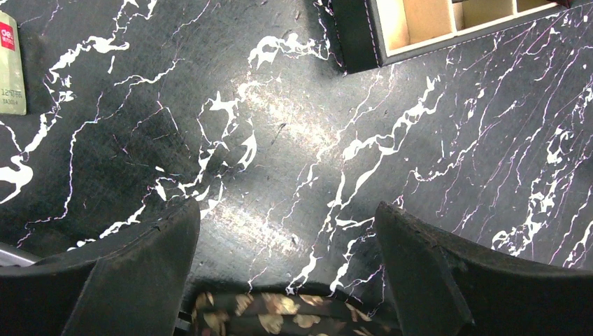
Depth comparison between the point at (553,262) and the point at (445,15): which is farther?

The point at (553,262).

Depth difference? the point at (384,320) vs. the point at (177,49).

10.0 centimetres.

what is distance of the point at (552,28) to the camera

30.2 centimetres.

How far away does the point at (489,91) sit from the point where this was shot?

29.2 centimetres.

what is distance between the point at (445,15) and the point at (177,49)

18.8 centimetres.

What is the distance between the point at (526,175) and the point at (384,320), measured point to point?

22.2 centimetres.

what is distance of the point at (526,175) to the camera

32.8 centimetres.

